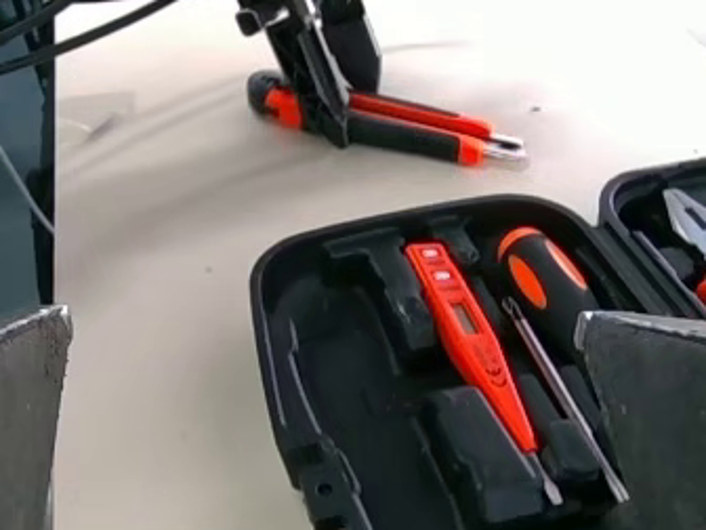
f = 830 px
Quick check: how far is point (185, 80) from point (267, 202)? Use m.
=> 0.137 m.
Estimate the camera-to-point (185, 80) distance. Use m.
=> 0.496 m.
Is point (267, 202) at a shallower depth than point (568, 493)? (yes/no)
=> No.
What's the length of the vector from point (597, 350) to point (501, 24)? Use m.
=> 0.485 m.
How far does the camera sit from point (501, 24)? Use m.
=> 0.553 m.
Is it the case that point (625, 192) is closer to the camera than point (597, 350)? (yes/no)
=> No.
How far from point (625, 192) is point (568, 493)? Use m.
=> 0.152 m.
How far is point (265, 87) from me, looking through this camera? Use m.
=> 0.457 m.
